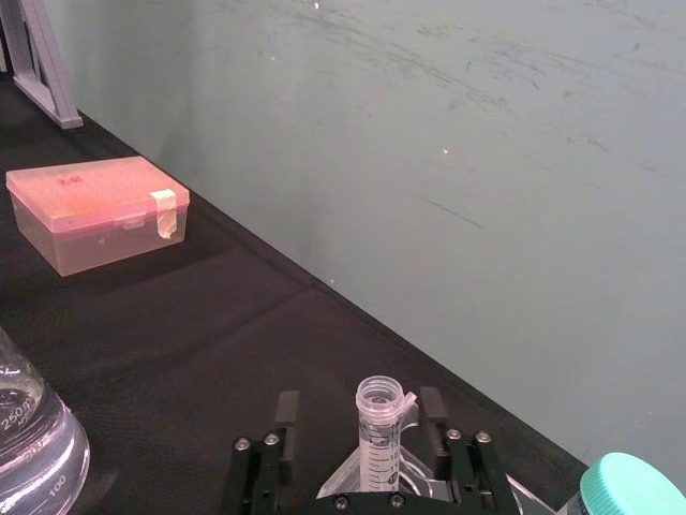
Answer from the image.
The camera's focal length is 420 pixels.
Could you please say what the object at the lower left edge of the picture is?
A glass flask holding clear liquid

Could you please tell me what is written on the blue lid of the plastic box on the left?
The lid of that box is actually pinkish-orange rather than blue, and the faint marking on it isn't clearly readable.

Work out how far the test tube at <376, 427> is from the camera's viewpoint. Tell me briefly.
Roughly 155 millimetres.

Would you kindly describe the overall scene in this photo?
The photo shows a dark-covered work surface beside a scuffed grey wall, with laboratory items on it. There is a plastic box, a glass flask of clear liquid, a clear tube with graduations and a container with a turquoise cap. Black gripper fingers reach in from the bottom edge.

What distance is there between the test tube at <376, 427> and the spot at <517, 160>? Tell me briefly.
Estimated: 541 millimetres.

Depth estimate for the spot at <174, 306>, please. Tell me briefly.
It's 336 millimetres away.

